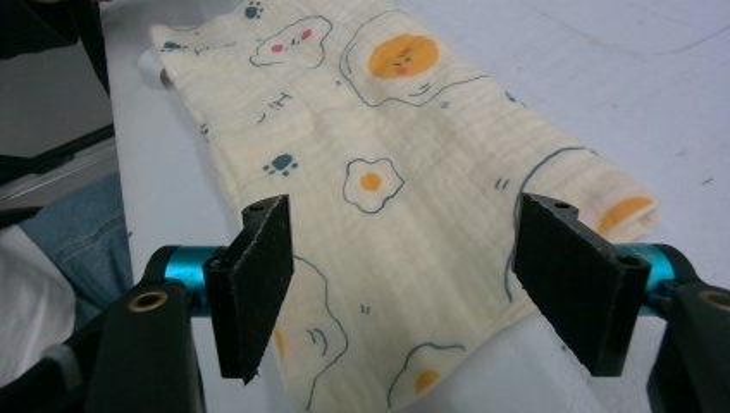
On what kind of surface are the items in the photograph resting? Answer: A white tabletop
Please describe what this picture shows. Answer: A cream cloth printed with cartoon eggs and paw prints lies on a white surface, with the two black jaws of a gripper in the foreground and part of a person's clothing visible at the left.
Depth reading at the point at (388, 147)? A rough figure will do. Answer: The depth is 18 centimetres.
